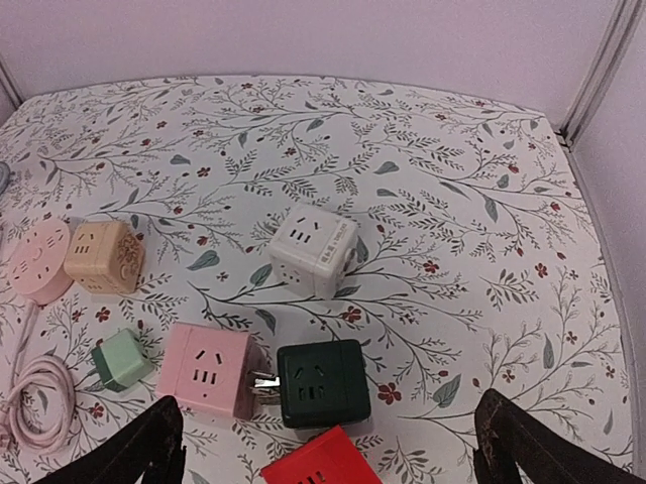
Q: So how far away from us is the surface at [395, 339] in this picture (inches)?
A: 11.0 in
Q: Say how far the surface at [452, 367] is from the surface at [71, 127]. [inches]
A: 26.1 in
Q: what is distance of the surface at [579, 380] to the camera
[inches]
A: 9.7 in
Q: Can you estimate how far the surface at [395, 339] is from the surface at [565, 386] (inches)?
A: 6.9 in
